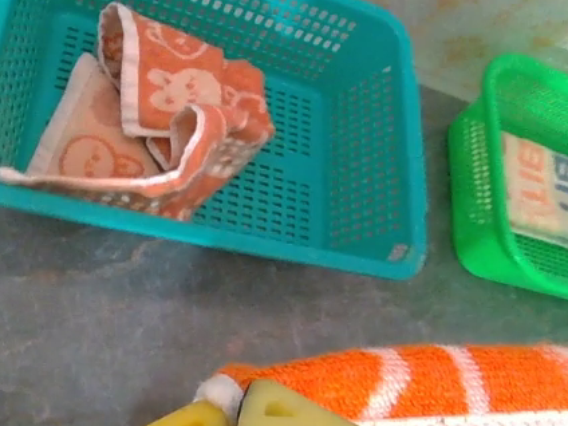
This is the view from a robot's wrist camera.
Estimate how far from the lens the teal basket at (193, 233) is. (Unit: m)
0.35
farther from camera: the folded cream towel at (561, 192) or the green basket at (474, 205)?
folded cream towel
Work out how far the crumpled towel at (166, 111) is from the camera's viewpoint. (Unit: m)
0.42
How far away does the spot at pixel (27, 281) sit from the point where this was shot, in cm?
38
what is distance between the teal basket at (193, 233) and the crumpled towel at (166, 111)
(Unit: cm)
13
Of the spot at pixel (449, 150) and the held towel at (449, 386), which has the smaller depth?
held towel at (449, 386)
